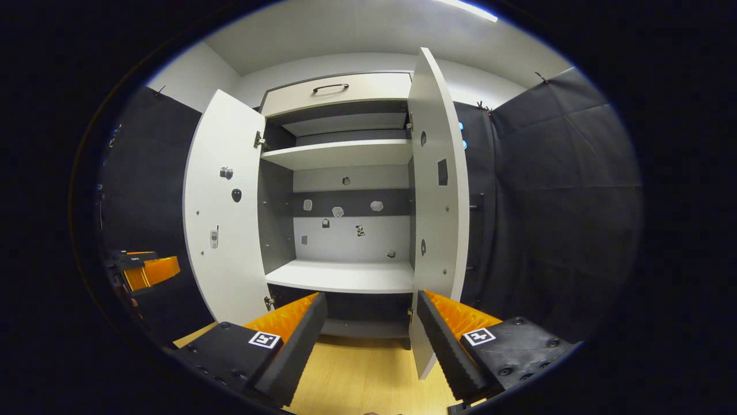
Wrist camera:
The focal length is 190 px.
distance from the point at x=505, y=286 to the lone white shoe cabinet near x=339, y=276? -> I'd say 1.00 m.
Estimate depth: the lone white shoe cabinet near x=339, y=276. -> It's about 0.58 m away.
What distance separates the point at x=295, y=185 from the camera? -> 0.78 m, roughly.
